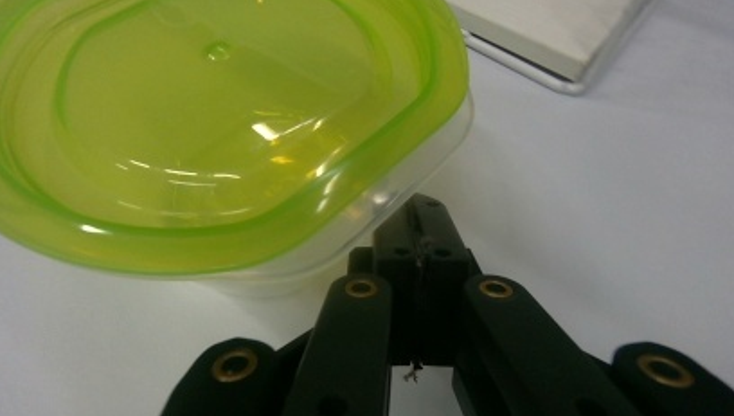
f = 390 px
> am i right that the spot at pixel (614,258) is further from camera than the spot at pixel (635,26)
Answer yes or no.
No.
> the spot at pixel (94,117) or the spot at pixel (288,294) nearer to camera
The spot at pixel (288,294).
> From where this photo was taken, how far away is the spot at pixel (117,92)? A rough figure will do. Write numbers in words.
One hundred fifty-seven millimetres.
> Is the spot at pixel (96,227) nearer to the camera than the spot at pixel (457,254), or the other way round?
The spot at pixel (457,254).
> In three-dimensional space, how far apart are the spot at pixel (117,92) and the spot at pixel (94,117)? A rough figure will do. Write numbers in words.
Seventeen millimetres.
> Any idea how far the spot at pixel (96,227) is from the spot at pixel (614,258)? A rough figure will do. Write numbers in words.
One hundred fifty-seven millimetres.
